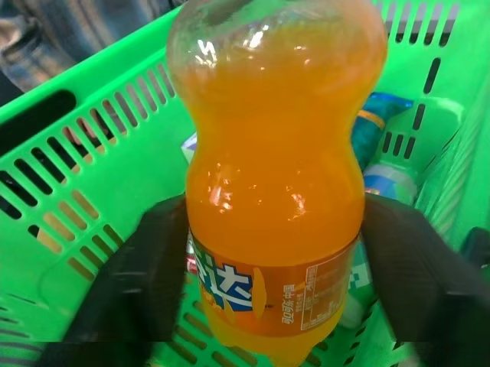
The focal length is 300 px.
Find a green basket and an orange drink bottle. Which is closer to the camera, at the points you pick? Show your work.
Green basket: at (92, 191), depth ≈ 25.1 cm
Orange drink bottle: at (276, 191), depth ≈ 7.8 cm
Comparison: 7.8 < 25.1
Answer: orange drink bottle
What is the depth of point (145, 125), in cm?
27.0
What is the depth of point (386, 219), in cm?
8.4
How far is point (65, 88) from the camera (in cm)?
21.2
